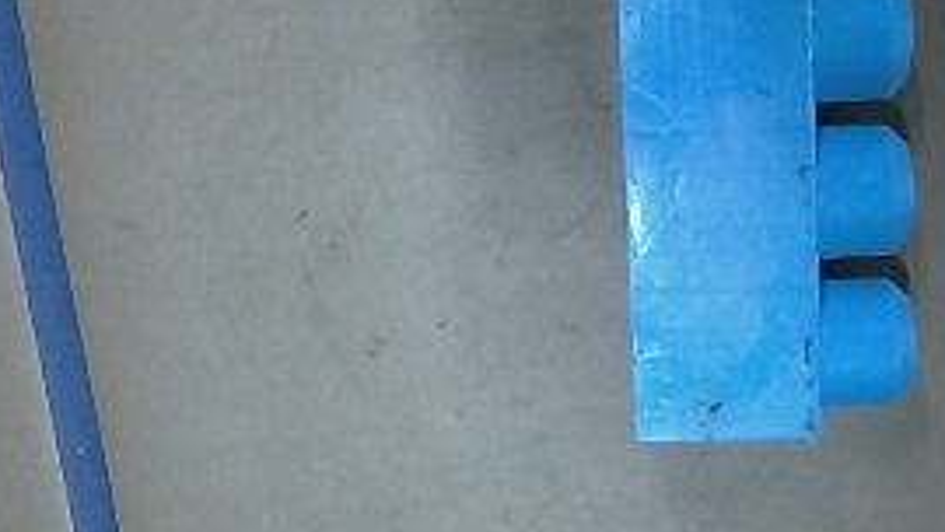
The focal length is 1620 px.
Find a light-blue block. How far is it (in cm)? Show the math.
Pixel: (747, 194)
Endpoints: (629, 203), (913, 200)
Size in pixels = √((913 - 629)² + (203 - 200)²) = 284 px
True size ≈ 5.6 cm
Depth = focal length × true size / size in pixels = 1620 × 5.6 / 284 = 31.9 cm
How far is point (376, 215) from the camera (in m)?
0.346
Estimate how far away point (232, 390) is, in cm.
35.3
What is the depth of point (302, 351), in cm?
35.2
